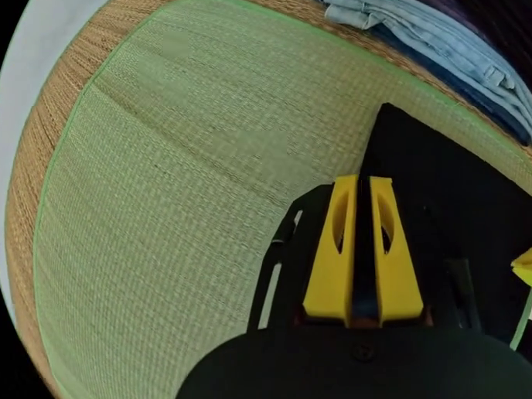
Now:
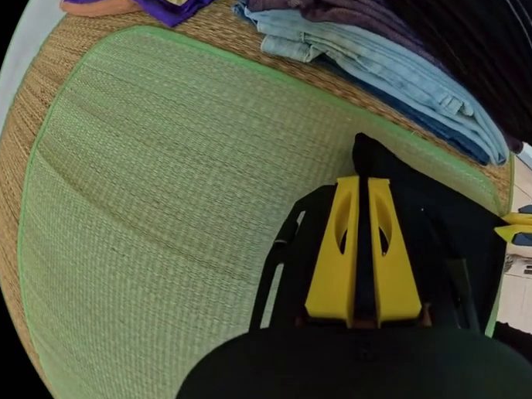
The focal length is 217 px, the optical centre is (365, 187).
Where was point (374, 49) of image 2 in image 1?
[426, 18]
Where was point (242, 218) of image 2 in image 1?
[293, 148]
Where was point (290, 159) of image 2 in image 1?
[345, 105]
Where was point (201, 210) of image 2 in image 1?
[254, 137]
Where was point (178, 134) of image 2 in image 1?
[243, 74]
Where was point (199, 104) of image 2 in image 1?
[265, 54]
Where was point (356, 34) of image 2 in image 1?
[410, 4]
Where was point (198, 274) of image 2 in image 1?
[238, 196]
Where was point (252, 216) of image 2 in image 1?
[302, 148]
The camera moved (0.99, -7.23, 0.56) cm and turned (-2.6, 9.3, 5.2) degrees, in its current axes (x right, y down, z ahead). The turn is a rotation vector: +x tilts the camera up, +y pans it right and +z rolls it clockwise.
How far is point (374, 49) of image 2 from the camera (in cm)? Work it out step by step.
Same point in image 1: (426, 18)
Lens distortion: too large to triangulate
Depth by eye ≈ 20.5 cm
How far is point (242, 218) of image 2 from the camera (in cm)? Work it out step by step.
Same point in image 1: (293, 148)
Lens distortion: too large to triangulate
Depth by eye ≈ 19.6 cm
